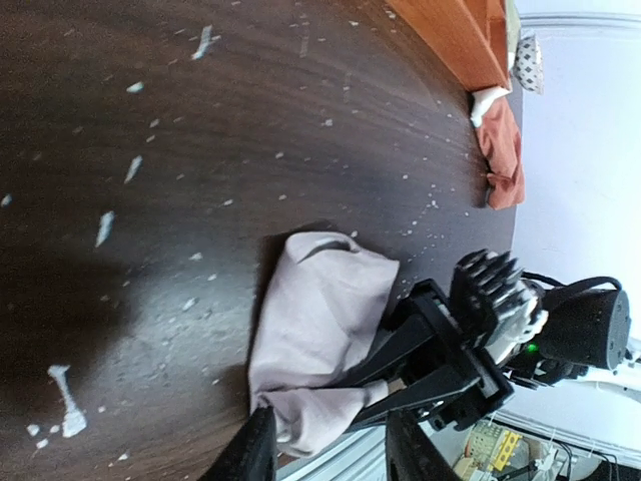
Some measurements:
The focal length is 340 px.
Q: Is the pointing axis of your fingers within 0.8 inches of the cloth at pixel (331, 286)?
A: Yes
Q: Report the distance the cloth at pixel (331, 286) lies ahead of the fingertips along the gripper's heading.
A: Approximately 3.9 inches
